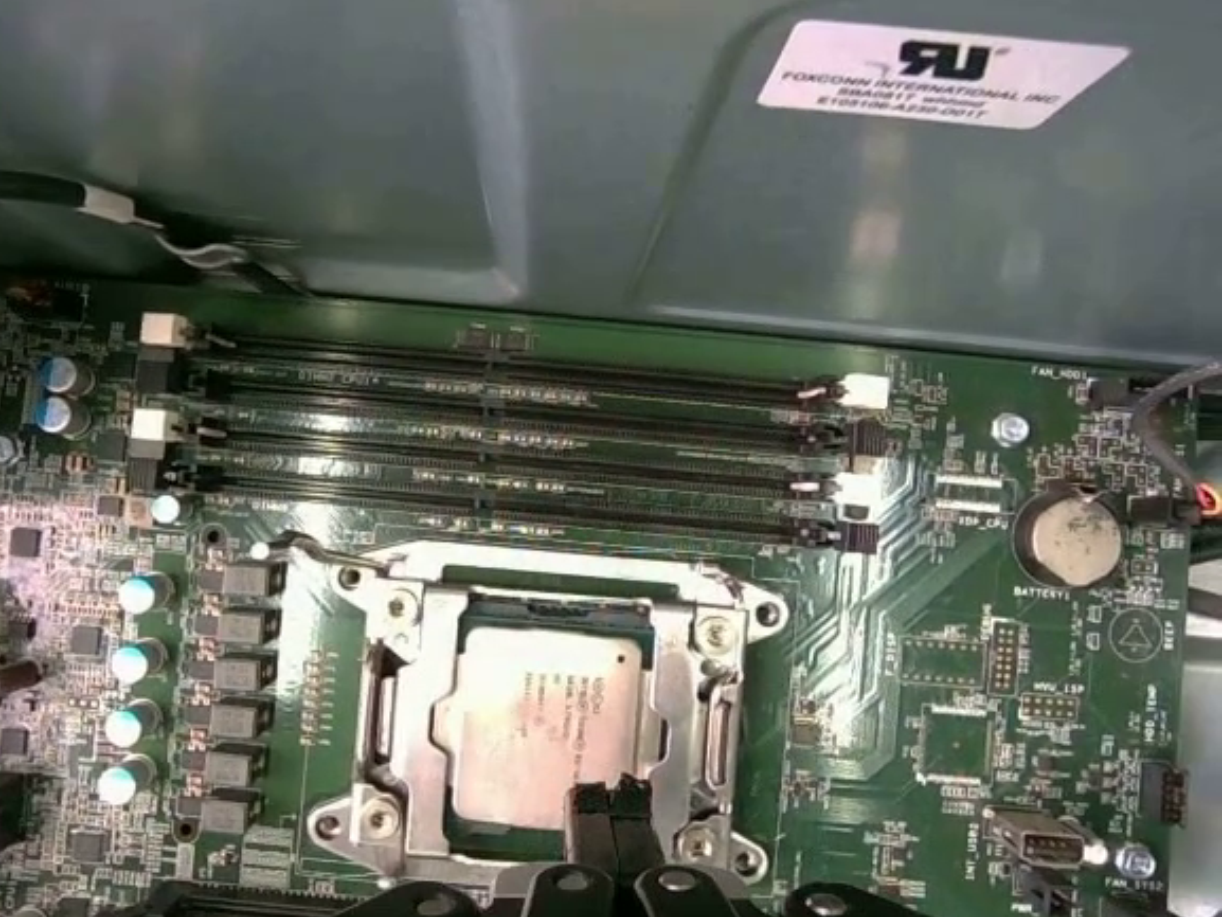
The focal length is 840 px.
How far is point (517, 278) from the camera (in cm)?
17.0
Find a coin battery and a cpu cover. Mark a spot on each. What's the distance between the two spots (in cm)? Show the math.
Coin battery: pixel (1062, 534), depth ≈ 18.3 cm
Cpu cover: pixel (422, 691), depth ≈ 18.0 cm
Offset in the image plane ≈ 14.4 cm
Depth offset = 18.3 − 18.0 = 0.3 cm
Distance = √(offset in the image plane² + depth offset²) = √(14.4² + 0.3²) = 14.4 cm
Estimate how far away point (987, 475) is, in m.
0.19
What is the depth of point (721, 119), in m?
0.09
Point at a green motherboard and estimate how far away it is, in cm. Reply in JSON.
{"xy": [968, 649], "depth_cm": 18.8}
